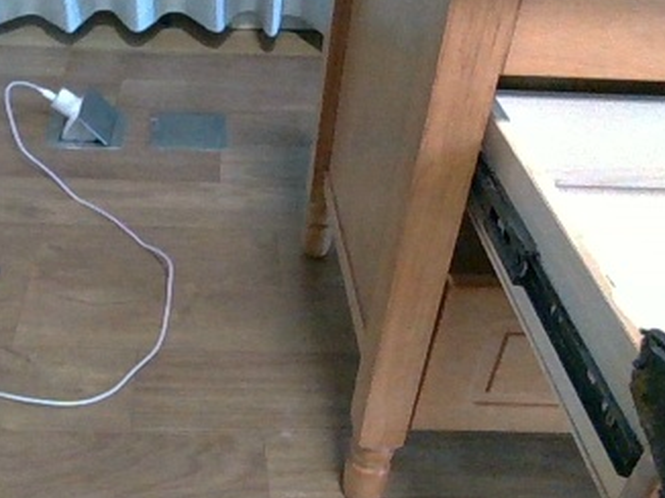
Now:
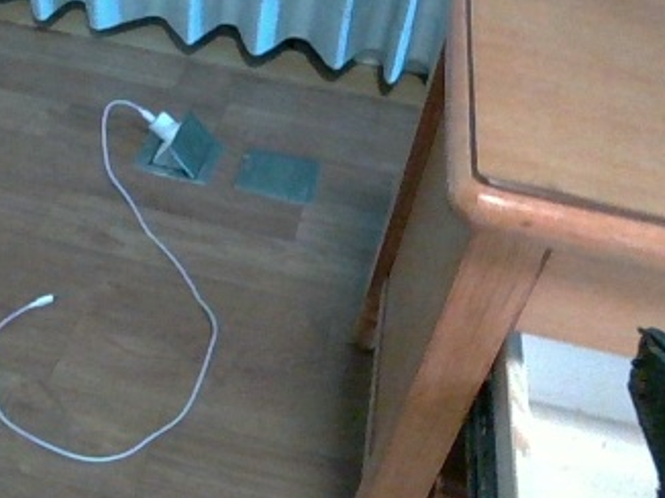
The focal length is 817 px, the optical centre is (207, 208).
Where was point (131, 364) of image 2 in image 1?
[93, 314]
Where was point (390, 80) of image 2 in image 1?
[272, 34]
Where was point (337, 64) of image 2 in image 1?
[218, 27]
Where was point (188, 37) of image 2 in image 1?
[68, 26]
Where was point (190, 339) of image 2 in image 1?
[146, 281]
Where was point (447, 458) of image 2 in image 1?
[456, 244]
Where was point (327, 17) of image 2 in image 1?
out of view
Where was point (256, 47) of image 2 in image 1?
[137, 24]
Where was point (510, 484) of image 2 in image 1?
[539, 202]
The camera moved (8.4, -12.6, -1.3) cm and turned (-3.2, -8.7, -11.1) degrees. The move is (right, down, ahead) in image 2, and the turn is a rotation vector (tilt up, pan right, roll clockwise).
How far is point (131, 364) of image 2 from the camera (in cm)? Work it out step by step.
In image 1: (93, 314)
Lens distortion: small
With the camera's turn undone = (93, 314) rotated by (3.2, 8.7, 11.1) degrees = (204, 256)
Disparity in y = 256 - 364 = -108 px
Pixels from centre = 256 - 208 = 48 px
Depth = (focal length * move down - pixels from centre * move ahead) / disparity = (817 * (-12.6) - 48 * (-1.3)) / (-108) = (-10294.2 - (-62.4)) / (-108) = -10231.8 / (-108) = 94.7 cm
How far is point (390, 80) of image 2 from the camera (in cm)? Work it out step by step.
In image 1: (272, 34)
Lens distortion: small
With the camera's turn undone = (272, 34) rotated by (3.2, 8.7, 11.1) degrees = (439, 9)
Disparity in y = 9 - 80 = -71 px
Pixels from centre = 9 - 208 = -199 px
Depth = (focal length * move down - pixels from centre * move ahead) / disparity = (817 * (-12.6) - (-199) * (-1.3)) / (-71) = (-10294.2 - 258.7) / (-71) = -10552.9 / (-71) = 148.6 cm
